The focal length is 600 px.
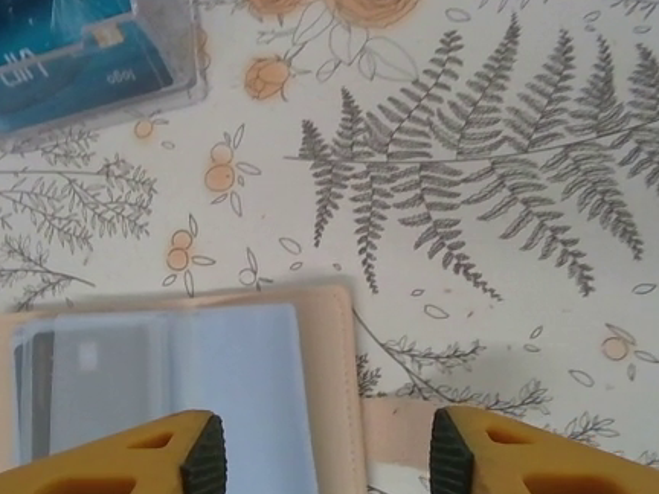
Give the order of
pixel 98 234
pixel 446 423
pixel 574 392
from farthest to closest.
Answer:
1. pixel 98 234
2. pixel 574 392
3. pixel 446 423

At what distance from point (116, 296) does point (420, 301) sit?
12.6 cm

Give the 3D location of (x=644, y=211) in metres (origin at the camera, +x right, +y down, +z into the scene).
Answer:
(0.104, -0.012, 0.198)

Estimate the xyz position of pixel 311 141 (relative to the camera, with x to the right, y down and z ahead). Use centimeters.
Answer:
(-0.7, -4.1, 23.2)

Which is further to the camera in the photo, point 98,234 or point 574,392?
point 98,234

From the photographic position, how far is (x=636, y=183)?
0.199 metres

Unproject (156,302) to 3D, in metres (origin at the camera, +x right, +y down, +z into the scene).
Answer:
(-0.070, 0.022, 0.245)

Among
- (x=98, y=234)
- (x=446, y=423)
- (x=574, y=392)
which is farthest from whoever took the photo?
(x=98, y=234)

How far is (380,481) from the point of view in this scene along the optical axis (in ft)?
0.703

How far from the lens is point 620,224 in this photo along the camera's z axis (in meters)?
0.199

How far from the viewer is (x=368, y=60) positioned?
0.748 ft

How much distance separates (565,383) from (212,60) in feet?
0.597

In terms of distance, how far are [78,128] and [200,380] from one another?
0.127 m

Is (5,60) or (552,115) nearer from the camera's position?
(552,115)

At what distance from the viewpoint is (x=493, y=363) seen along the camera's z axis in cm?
20.7

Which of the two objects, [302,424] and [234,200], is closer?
[302,424]

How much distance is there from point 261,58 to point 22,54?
9.5cm

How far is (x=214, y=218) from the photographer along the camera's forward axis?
240 millimetres

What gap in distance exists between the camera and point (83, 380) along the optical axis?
233 mm

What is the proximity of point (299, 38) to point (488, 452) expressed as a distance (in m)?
0.196

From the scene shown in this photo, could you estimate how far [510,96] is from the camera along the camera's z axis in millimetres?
212

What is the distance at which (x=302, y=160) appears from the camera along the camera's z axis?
0.232m

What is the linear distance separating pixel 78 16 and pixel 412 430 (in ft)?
0.639
